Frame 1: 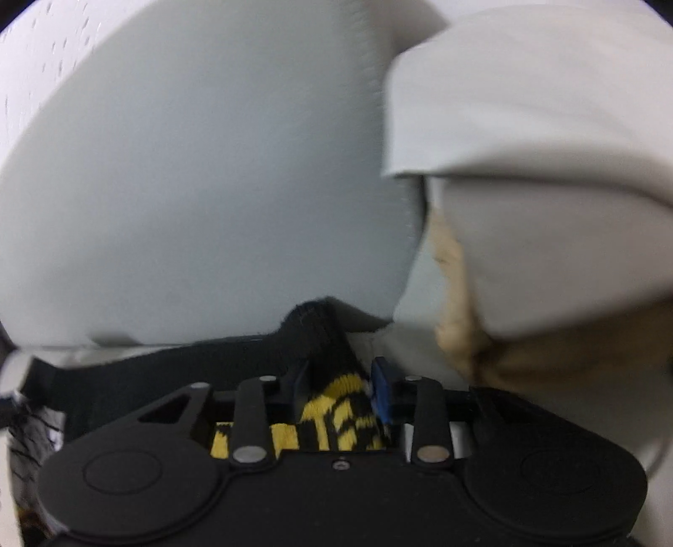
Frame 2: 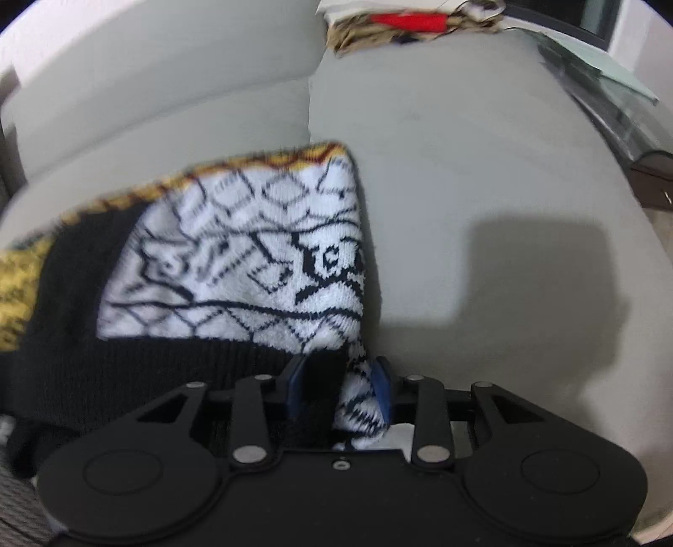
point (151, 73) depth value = 36 centimeters.
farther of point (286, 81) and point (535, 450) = Point (286, 81).
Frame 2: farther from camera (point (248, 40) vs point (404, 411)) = Point (248, 40).
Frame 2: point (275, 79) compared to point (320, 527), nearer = Point (320, 527).
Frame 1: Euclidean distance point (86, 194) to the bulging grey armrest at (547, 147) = 27 centimeters.
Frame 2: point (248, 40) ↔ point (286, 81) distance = 10 centimeters.
